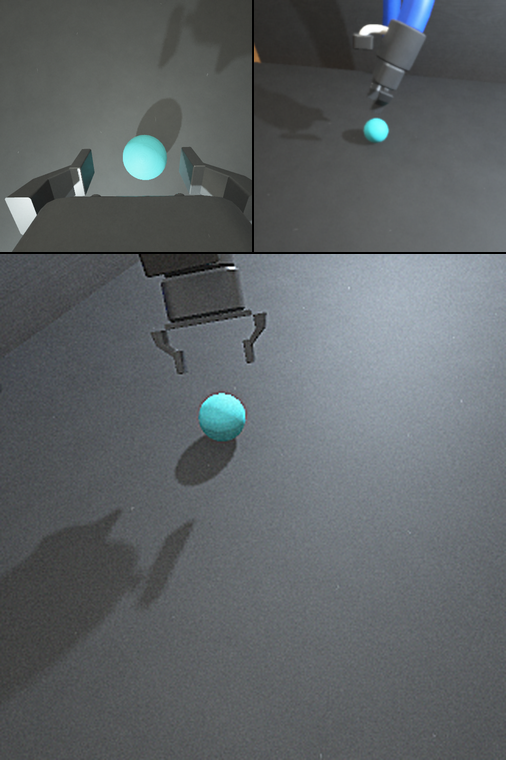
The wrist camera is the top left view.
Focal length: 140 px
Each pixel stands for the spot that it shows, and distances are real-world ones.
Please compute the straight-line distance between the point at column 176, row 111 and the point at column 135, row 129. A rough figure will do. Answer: 7 cm.
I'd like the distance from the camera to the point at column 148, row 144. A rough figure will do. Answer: 16 cm.
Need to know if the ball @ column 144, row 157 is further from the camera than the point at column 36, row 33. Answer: No.
